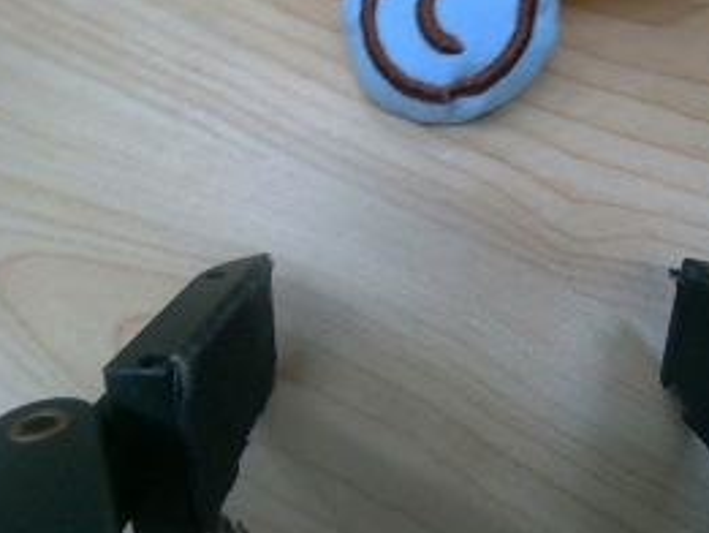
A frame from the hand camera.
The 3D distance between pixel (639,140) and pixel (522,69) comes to 3.2 centimetres.
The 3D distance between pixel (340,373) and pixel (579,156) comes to 6.7 centimetres.
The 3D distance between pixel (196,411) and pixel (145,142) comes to 8.3 centimetres.
